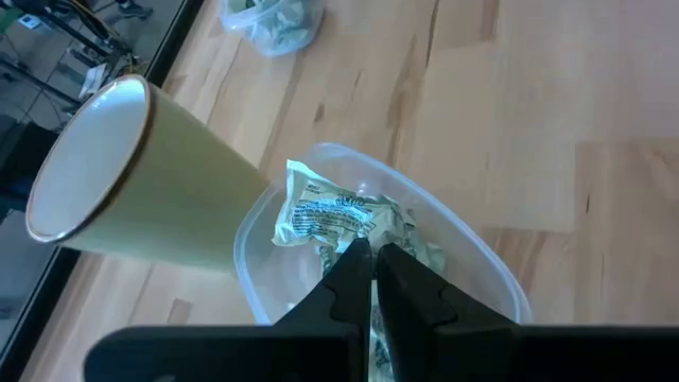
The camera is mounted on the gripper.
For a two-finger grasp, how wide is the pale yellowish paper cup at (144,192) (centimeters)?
8.1
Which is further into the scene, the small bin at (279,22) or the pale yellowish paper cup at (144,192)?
small bin
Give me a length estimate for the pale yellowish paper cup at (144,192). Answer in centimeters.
11.3
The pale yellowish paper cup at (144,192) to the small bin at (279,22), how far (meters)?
0.205
